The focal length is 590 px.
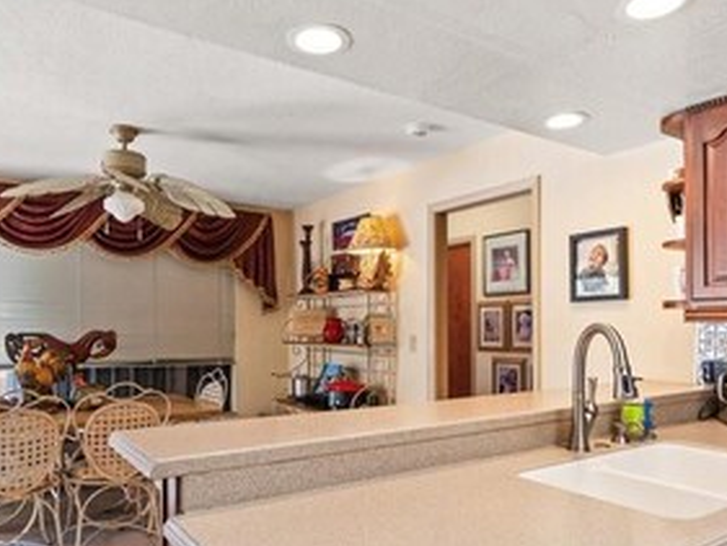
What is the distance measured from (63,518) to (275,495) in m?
3.31

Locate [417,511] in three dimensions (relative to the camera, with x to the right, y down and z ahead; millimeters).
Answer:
(104, 474, 1129)

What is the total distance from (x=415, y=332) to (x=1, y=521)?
294 centimetres

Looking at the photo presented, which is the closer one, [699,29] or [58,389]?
[699,29]

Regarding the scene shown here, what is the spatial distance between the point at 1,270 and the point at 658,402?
14.3 feet

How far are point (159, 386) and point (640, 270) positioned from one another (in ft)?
12.7

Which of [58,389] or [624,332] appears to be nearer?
[624,332]

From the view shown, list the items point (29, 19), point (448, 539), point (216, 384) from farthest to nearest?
point (216, 384) > point (29, 19) > point (448, 539)

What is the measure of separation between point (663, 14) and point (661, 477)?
1.26 meters

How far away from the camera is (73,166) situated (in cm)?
411

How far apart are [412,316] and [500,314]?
1081mm

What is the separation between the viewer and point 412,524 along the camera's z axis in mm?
1058

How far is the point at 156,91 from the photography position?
2797mm

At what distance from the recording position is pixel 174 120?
10.4 feet

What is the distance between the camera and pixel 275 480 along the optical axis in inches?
47.9

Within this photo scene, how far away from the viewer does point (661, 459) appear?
1.72 meters

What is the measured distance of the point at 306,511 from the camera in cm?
112

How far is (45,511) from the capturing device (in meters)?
3.78

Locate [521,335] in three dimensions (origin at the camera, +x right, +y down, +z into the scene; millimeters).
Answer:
(1213, 516, 4601)

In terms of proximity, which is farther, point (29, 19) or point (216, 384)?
point (216, 384)

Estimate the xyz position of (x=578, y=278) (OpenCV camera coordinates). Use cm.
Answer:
(107, 5, 301)

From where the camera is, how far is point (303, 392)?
16.0 ft

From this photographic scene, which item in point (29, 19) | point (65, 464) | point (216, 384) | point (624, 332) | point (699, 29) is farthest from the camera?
point (216, 384)
